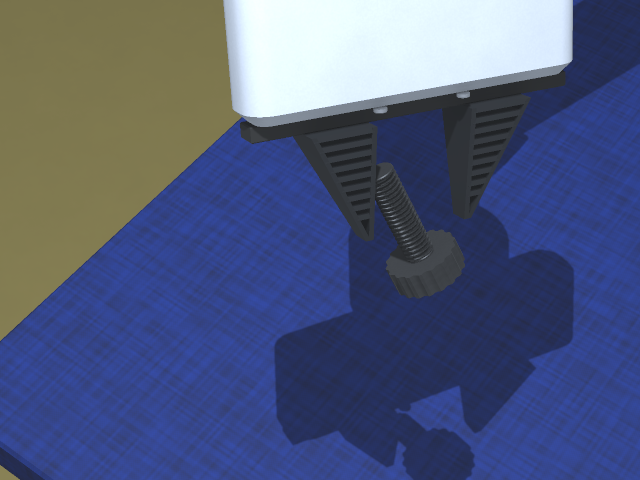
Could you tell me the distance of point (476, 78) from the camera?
471 mm

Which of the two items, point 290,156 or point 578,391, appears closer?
point 578,391

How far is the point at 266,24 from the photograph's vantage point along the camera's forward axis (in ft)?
1.41

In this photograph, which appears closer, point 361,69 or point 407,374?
point 361,69

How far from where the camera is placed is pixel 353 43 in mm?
446

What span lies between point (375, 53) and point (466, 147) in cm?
5.8

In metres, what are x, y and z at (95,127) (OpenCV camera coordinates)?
(-0.330, -0.165, 1.922)

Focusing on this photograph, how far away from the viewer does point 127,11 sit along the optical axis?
2.08 meters

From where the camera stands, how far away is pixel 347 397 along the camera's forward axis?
67.4 cm

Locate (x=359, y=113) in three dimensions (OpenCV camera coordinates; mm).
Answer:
(14, -45, 464)

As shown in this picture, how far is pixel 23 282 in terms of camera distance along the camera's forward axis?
1743 millimetres

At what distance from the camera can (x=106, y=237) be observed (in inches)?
70.51

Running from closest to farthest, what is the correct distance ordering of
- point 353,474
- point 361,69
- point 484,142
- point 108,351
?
point 361,69 < point 484,142 < point 353,474 < point 108,351

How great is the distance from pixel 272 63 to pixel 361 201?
0.07 m

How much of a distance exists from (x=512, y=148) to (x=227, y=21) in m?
0.37

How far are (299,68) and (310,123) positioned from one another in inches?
0.95

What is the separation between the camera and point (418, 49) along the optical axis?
1.501 ft
